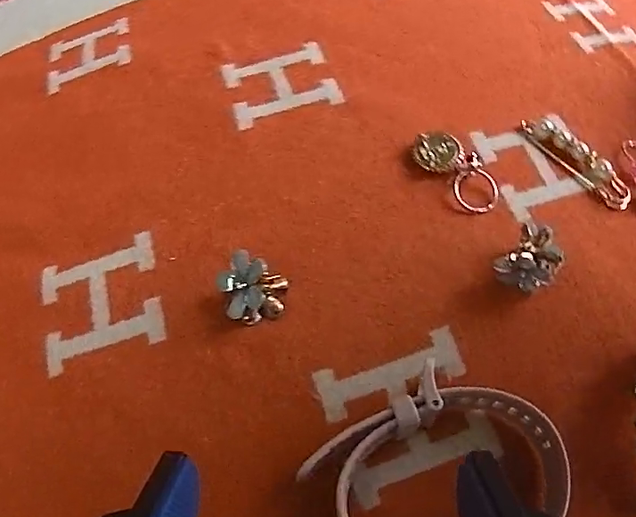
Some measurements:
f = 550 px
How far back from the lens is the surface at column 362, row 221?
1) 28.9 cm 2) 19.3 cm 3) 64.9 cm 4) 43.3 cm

2

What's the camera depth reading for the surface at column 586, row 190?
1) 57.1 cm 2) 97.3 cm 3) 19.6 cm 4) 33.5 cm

3

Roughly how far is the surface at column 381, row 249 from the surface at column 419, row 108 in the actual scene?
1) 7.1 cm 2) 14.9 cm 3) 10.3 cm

1

